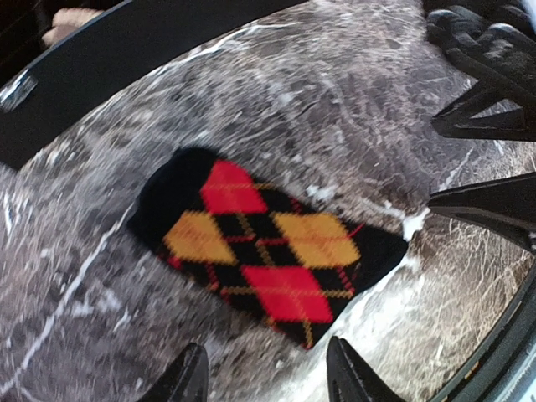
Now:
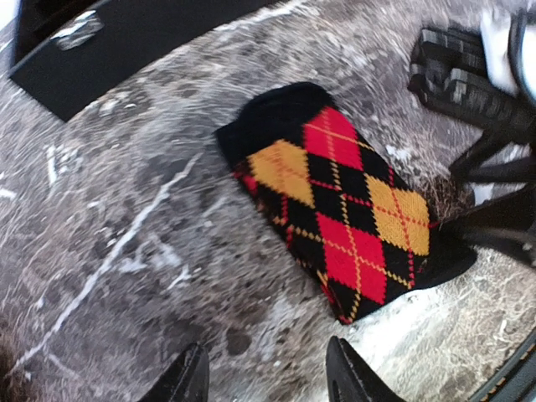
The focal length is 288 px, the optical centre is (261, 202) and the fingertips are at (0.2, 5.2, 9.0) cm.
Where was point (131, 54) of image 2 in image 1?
[70, 106]
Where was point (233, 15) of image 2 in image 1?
[165, 58]
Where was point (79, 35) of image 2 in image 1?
[17, 96]
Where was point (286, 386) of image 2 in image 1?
out of view
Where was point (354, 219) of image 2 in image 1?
[277, 259]
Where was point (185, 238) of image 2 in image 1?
[124, 284]
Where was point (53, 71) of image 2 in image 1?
[1, 132]
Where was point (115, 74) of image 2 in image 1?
[57, 126]
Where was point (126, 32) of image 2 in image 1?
[60, 87]
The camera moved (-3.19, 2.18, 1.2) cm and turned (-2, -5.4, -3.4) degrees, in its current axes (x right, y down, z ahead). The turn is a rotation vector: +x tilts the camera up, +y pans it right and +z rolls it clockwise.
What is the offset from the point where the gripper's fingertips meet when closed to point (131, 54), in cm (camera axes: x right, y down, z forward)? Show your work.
Same point in image 1: (70, 106)
Lens distortion: too large to triangulate
Depth by eye: about 19.0 cm
Right of the camera: about -10.1 cm
Down from the camera: about -11.6 cm
From the fingertips = (right, down, depth) - fingertips = (-10.1, -11.6, 19.0) - (0.2, 5.2, 9.0) = (-10.3, -16.8, 10.0) cm
Is that point where the fingertips would close? no
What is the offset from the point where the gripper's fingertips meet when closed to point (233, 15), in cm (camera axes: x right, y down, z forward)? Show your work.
Same point in image 1: (165, 58)
Lens distortion: too large to triangulate
Depth by eye: about 20.8 cm
Right of the camera: about -2.4 cm
Down from the camera: about -15.8 cm
From the fingertips = (right, down, depth) - fingertips = (-2.4, -15.8, 20.8) - (0.2, 5.2, 9.0) = (-2.6, -21.0, 11.8) cm
Is that point where the fingertips would close? no
